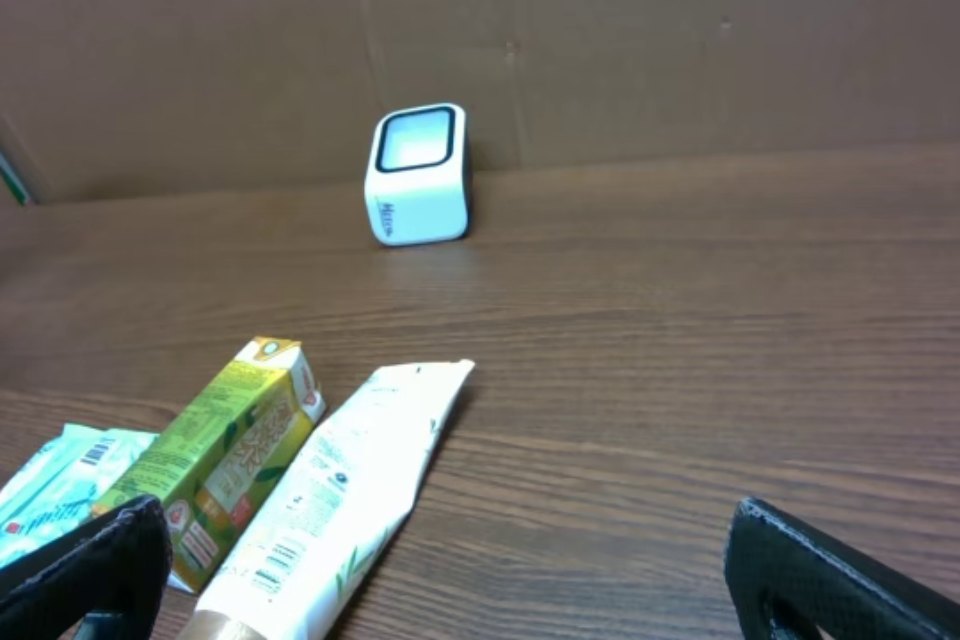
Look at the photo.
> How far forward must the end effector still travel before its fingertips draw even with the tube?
5.4 in along the approach axis.
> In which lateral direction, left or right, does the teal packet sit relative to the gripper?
The teal packet? left.
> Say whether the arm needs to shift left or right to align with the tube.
left
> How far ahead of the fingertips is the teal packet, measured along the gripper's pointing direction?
6.7 in from the fingertips.
